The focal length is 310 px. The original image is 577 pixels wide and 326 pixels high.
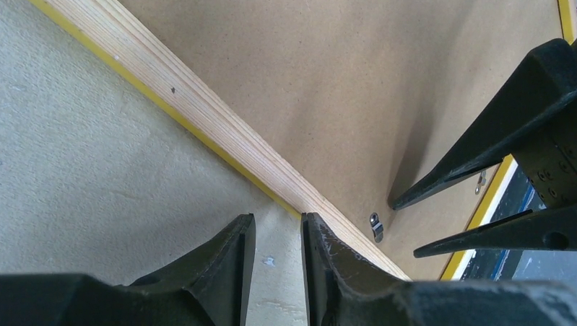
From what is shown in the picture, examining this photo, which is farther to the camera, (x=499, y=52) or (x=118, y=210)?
(x=499, y=52)

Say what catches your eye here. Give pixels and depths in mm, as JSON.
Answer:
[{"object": "clip", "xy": [375, 226], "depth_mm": 201}]

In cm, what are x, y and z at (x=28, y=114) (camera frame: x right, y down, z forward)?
(-8.7, -1.6, 10.5)

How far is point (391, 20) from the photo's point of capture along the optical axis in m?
0.18

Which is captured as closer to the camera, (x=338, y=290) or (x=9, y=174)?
(x=338, y=290)

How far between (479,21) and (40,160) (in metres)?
0.28

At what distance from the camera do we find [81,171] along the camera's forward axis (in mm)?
116

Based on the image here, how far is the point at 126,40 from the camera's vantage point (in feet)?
0.34

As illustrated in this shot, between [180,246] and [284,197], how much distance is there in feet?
0.17

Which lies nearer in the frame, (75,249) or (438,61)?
(75,249)

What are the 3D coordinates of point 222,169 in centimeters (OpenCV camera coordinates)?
(-3.1, 0.3, 14.6)

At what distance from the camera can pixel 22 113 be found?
10.4 centimetres

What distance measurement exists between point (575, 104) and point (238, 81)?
0.443ft

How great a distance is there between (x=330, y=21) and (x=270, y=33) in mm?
36

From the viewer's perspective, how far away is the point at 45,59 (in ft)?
0.34

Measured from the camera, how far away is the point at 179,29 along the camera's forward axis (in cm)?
11.8

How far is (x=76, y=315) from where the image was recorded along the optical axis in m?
0.03

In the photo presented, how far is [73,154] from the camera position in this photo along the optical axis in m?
0.11
